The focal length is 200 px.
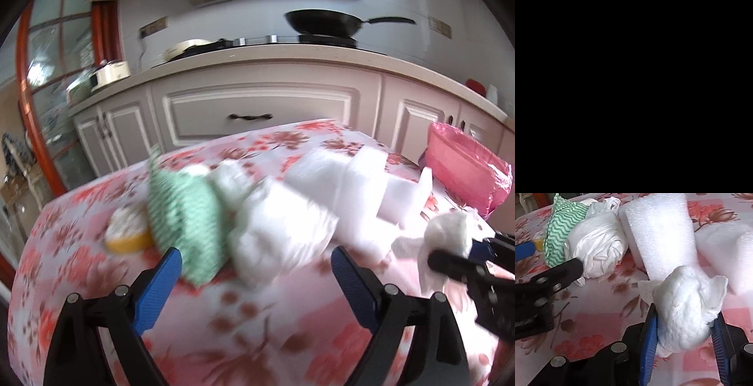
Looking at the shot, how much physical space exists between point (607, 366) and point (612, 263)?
0.454 feet

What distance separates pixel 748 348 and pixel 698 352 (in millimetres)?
81

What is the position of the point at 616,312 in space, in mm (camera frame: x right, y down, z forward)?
(-18, 22, 201)

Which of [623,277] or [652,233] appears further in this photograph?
[623,277]

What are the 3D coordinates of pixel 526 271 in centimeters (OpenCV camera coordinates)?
(-18.9, -2.4, 31.5)

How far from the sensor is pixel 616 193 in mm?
428

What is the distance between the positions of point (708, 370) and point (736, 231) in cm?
12.9

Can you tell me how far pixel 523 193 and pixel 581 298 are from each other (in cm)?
275.3

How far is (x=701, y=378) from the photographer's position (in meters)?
0.134

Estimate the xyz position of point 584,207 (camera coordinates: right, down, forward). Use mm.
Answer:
(-79, -118, 281)

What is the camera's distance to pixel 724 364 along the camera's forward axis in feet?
0.236

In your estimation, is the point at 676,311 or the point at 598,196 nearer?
the point at 676,311

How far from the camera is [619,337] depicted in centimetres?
18.1

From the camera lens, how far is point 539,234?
1.063 feet

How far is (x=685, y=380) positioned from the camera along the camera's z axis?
13.8 centimetres

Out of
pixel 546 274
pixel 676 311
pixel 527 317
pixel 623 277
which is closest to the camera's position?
pixel 676 311

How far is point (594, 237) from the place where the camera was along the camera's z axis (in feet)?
0.654

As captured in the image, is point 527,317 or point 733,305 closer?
point 527,317

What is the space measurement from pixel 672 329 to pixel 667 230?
0.081 meters

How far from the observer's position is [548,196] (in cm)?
141.3

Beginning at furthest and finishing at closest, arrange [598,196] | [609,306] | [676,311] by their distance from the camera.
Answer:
1. [598,196]
2. [609,306]
3. [676,311]

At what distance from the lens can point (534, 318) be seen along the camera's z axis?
12.9 centimetres
